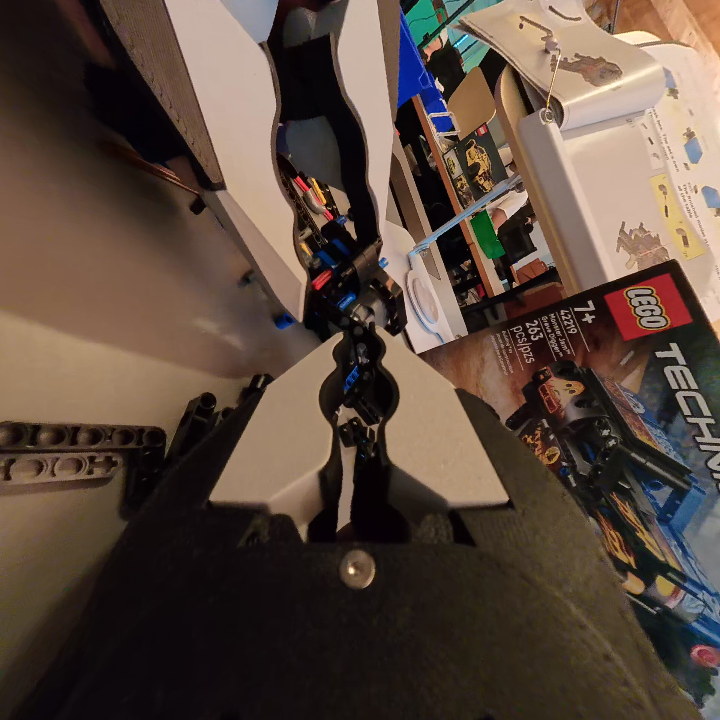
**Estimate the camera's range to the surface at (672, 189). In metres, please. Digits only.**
0.294

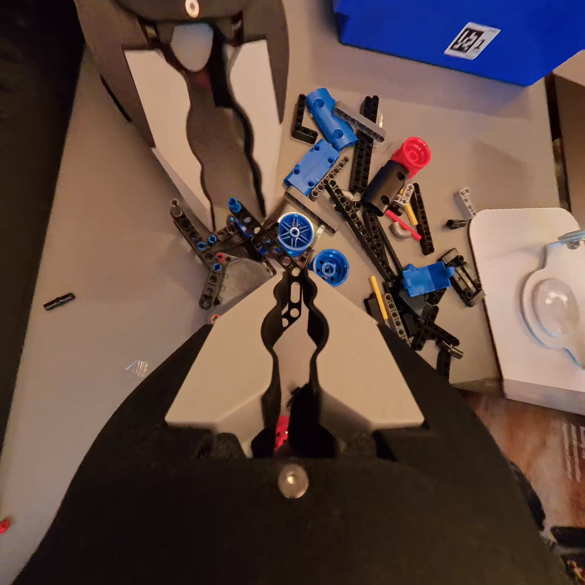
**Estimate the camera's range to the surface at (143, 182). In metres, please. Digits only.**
0.201

